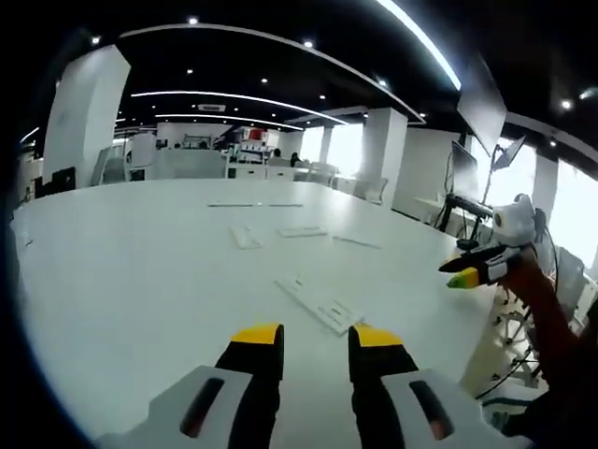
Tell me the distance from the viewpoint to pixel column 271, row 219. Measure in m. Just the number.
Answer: 0.45
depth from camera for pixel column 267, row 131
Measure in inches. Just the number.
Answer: 224
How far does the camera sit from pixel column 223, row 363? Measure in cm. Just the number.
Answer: 6
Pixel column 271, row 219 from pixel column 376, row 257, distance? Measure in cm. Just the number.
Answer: 25
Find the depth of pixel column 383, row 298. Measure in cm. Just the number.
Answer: 23
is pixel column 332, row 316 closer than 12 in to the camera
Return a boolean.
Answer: true
